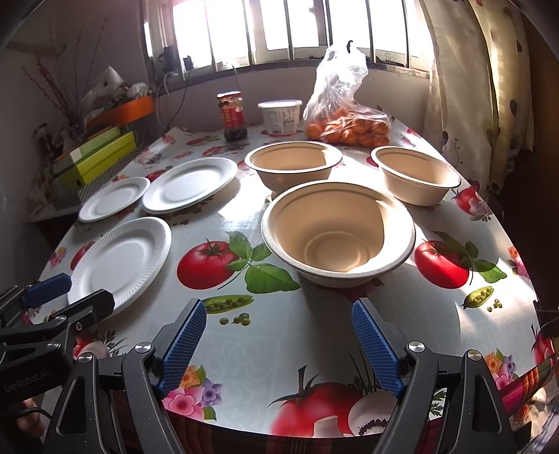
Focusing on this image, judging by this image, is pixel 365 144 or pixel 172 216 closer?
pixel 172 216

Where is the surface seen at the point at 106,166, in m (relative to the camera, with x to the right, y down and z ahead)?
(-0.537, -0.201, 0.528)

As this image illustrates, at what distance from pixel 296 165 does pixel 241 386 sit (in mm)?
308

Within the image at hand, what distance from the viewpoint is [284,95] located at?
683 mm

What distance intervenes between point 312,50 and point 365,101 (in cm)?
26.5

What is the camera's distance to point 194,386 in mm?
121

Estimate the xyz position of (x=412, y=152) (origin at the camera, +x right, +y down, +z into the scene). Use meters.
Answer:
(0.210, -0.121, 0.295)

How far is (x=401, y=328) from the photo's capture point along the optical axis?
141 millimetres

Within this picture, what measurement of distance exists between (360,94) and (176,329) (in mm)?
807

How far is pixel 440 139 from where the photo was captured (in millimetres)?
575

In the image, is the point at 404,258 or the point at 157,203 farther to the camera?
the point at 157,203

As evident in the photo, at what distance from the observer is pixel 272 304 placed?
0.18 meters

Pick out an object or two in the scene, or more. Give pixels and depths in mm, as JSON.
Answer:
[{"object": "back bowl", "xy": [293, 164], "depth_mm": 346}]

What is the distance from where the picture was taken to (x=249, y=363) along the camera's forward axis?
0.14m

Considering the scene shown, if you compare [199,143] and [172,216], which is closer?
[172,216]

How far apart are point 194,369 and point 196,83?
881 millimetres

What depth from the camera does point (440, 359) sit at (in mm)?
59

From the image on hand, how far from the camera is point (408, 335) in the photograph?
0.14 metres
